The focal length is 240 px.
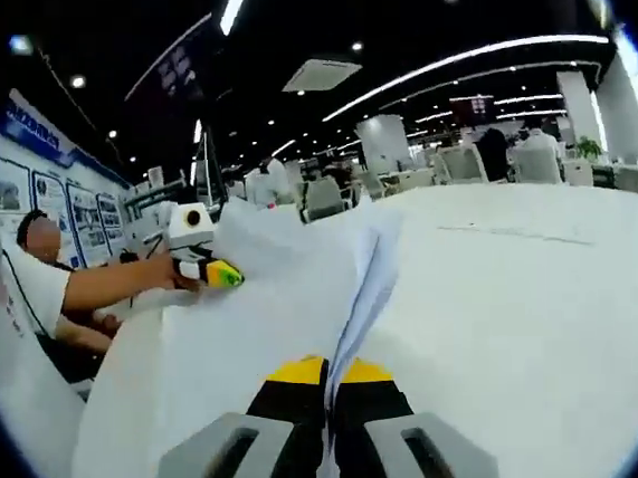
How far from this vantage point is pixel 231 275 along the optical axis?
0.262 m

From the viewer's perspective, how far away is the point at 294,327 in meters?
0.197

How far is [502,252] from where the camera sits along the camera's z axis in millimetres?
218

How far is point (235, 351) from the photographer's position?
0.188 m

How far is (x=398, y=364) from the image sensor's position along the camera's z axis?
0.129 metres

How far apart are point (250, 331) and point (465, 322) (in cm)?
19.4

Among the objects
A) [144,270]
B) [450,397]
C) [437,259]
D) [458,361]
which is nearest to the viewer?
[450,397]

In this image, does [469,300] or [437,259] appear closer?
[469,300]

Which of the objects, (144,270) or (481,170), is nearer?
(144,270)

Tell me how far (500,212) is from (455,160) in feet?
6.132

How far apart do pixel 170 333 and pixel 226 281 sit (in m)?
0.112

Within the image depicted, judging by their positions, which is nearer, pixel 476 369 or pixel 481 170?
pixel 476 369

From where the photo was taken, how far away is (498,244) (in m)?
0.243

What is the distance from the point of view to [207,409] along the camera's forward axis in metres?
0.120

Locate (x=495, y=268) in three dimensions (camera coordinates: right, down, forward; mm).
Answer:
(184, 28, 195)

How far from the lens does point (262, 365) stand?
16.2 centimetres

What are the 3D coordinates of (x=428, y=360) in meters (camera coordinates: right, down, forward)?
(0.069, 0.076, 0.123)

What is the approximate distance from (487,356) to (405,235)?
0.296m

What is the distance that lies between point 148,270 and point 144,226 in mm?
4578

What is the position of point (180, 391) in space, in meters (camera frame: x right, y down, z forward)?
(-0.118, 0.125, 0.140)

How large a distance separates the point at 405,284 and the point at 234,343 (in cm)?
18.2

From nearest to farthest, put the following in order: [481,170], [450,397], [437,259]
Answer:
[450,397] → [437,259] → [481,170]

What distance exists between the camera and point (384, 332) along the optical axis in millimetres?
166
